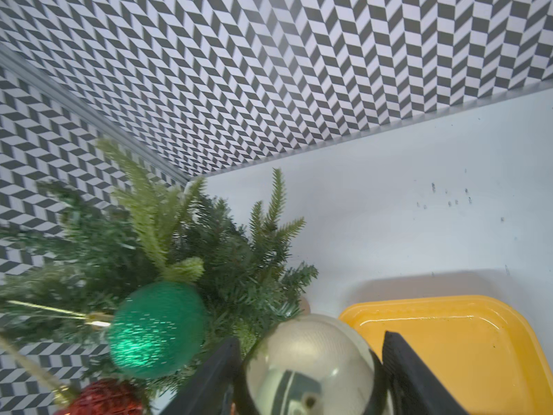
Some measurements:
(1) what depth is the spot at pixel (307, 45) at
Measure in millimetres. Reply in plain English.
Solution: The depth of the spot at pixel (307, 45) is 416 mm.
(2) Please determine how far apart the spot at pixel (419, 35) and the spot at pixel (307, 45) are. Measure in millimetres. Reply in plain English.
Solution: Measured point to point, the spot at pixel (419, 35) and the spot at pixel (307, 45) are 181 mm apart.
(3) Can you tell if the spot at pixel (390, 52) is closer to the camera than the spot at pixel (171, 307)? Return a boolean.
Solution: False
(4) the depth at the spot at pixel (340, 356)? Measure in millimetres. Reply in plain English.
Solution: In camera coordinates, the spot at pixel (340, 356) has a depth of 70 mm.
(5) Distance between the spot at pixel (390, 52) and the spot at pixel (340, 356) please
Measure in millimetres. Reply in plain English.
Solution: From the spot at pixel (390, 52) to the spot at pixel (340, 356) it is 472 mm.
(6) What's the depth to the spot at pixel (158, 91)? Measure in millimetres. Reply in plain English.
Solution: The spot at pixel (158, 91) appears at a camera distance of 595 mm.
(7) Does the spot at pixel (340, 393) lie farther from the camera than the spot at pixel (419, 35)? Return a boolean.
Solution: False
